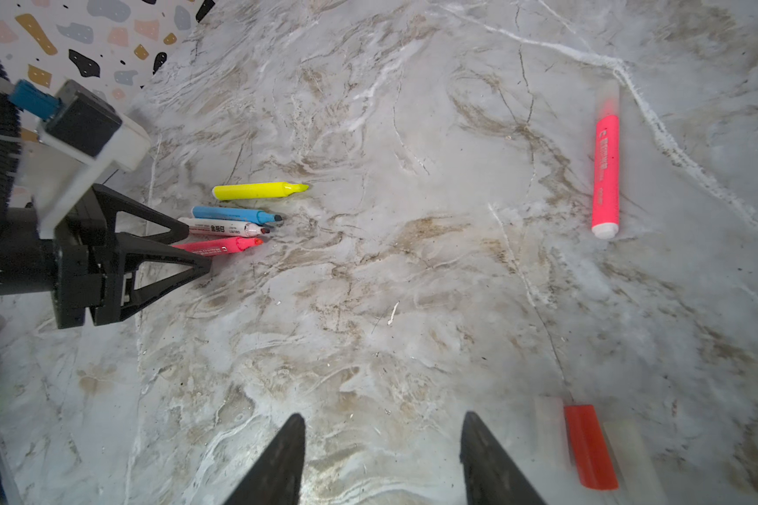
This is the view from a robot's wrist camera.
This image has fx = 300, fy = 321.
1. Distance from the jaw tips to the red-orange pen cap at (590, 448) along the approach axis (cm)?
The fingertips would come level with the red-orange pen cap at (590, 448) after a forward move of 4.0 cm.
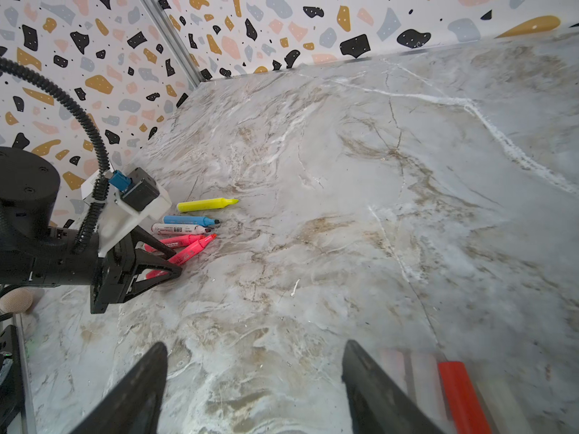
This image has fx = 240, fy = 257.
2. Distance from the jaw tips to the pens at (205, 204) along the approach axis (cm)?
The fingertips would come level with the pens at (205, 204) after a forward move of 29.3 cm.
